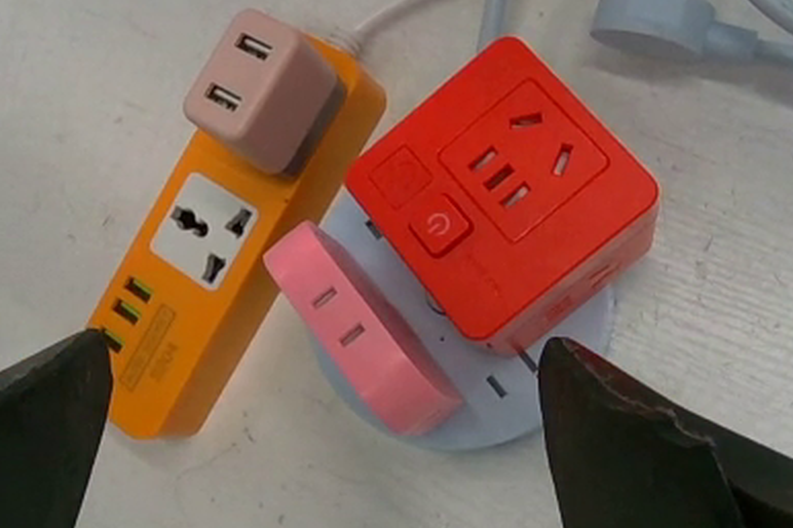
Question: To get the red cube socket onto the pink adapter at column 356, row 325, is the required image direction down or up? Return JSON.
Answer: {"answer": "down"}

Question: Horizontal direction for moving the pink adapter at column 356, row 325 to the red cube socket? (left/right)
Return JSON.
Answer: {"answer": "right"}

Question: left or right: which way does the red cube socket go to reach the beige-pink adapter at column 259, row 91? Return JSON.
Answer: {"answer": "left"}

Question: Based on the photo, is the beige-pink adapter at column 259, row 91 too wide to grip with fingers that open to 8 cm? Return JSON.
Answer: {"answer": false}

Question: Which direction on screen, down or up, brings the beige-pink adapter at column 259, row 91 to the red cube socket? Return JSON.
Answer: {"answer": "down"}

